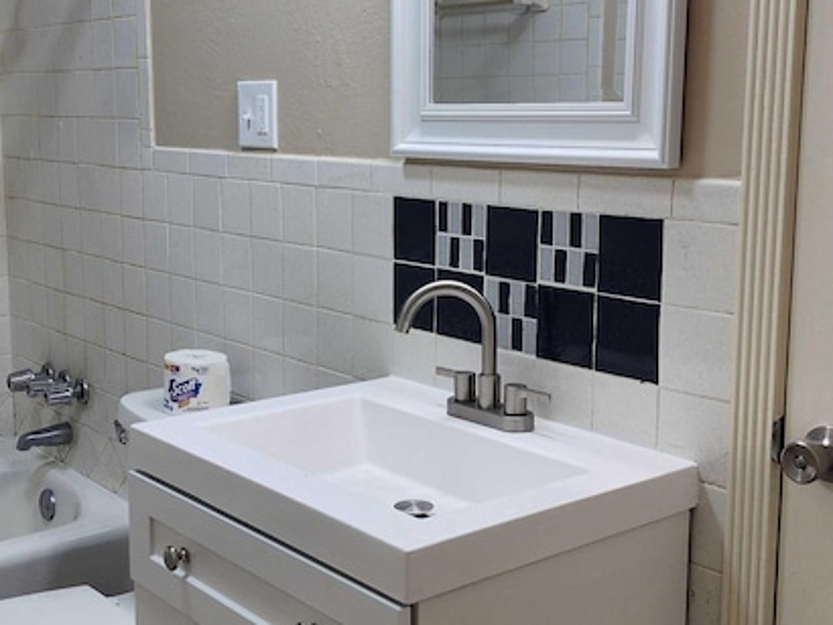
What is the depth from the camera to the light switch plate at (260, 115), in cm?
212.5
